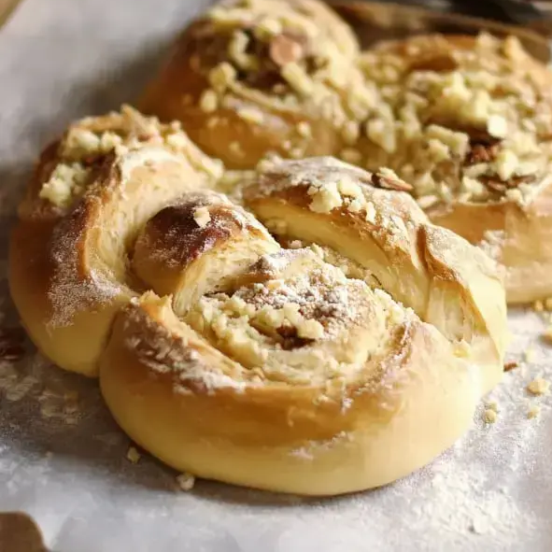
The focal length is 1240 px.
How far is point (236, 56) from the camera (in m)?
0.37
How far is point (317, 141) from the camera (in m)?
0.36
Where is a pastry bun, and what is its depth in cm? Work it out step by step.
Position in the image: (256, 309)
Opposite edges: (21, 219), (484, 391)
Span in the image = √((484 − 21)² + (391 − 219)²) = 494 px
Real span ≈ 12.0 cm
Depth = focal length × real span ÷ span in the image = 1240 × 12.0 ÷ 494 = 30.1 cm
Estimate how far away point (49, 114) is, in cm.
39.5
